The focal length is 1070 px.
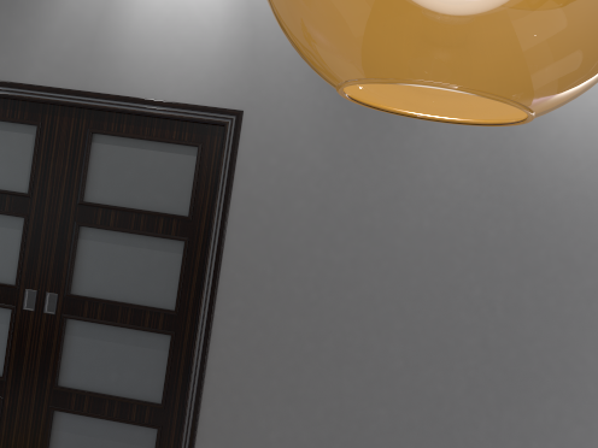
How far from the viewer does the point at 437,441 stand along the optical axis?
4.72 metres

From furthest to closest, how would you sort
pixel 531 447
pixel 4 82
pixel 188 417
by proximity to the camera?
pixel 4 82 → pixel 188 417 → pixel 531 447

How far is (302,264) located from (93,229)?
3.46 ft

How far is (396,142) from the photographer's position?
16.0ft

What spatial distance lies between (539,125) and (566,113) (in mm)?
126

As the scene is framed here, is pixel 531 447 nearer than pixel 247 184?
Yes

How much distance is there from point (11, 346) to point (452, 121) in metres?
4.58

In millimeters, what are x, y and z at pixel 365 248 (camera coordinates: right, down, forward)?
(305, 113, 4868)

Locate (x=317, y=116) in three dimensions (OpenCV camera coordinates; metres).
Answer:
(0.09, -0.49, 4.97)

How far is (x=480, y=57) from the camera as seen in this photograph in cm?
82

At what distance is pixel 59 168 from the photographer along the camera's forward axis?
5280 millimetres

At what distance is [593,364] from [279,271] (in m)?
1.49

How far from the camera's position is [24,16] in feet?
17.6

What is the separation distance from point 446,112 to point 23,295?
4.52m

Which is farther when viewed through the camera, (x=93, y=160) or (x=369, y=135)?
(x=93, y=160)

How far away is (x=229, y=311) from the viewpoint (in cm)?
500

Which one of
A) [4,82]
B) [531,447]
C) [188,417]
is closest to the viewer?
[531,447]

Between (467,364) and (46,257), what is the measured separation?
2.09 metres

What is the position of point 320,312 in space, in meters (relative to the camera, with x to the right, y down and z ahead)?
(0.10, 0.41, 4.90)

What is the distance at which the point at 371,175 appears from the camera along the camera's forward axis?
4.89m

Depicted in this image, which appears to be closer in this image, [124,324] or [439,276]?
[439,276]

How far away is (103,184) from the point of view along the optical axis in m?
5.24

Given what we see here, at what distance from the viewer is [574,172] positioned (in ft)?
15.3
